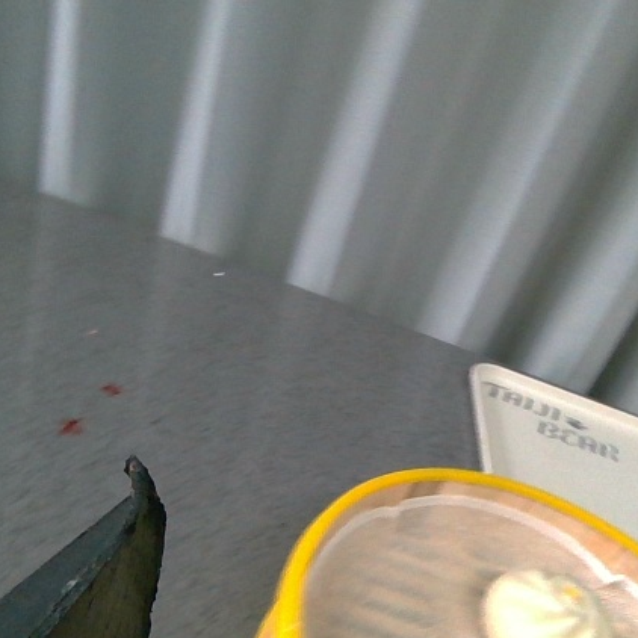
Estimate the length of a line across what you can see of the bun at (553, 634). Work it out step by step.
True size: about 5.5 cm
Edges: (486, 634), (613, 634)
Size in the image = 613 - 486 = 127 px
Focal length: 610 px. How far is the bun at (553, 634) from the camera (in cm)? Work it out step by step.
Depth = focal length * true size / size in the image = 610 * 5.5 / 127 = 26.4 cm
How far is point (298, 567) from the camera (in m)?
0.23
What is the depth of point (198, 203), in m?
0.65
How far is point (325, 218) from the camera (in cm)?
64.0
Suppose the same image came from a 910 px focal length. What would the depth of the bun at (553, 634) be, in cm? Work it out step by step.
Depth = focal length * true size / size in the image = 910 * 5.5 / 127 = 39.4 cm
